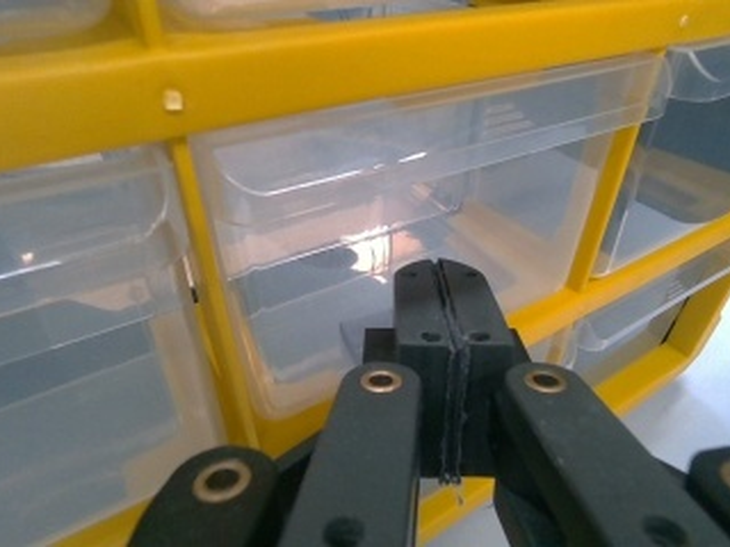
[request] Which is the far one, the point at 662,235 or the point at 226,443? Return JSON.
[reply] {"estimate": "point at 662,235"}
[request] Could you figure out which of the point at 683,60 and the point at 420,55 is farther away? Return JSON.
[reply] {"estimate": "point at 683,60"}
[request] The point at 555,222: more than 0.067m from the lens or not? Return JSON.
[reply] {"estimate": true}
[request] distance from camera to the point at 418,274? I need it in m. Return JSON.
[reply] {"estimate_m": 0.106}
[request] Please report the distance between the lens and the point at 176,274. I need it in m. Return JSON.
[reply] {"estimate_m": 0.091}
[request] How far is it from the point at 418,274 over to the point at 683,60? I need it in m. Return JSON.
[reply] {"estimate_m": 0.092}
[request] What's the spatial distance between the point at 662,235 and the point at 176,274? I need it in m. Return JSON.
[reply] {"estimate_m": 0.184}
